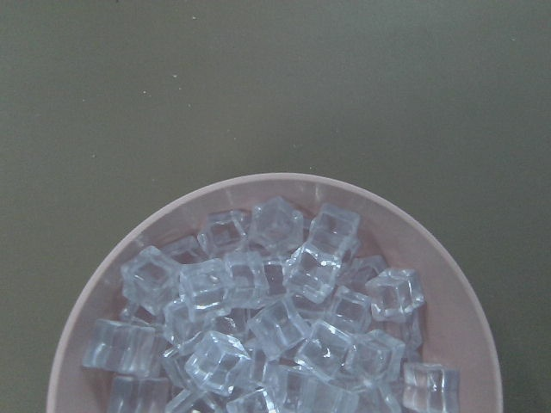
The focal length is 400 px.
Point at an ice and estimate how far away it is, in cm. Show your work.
Position in the image: (150, 274)
Edges: (126, 262), (175, 296)
Apparent size = sqrt((175 - 126)^2 + (296 - 262)^2) = 60 px
True size: about 3.0 cm
Depth = focal length * true size / apparent size = 400 * 3.0 / 60 = 20.0 cm
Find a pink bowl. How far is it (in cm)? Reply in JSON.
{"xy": [458, 335], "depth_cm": 22.0}
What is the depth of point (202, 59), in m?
0.303
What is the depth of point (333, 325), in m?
0.220
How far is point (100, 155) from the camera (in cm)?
28.5
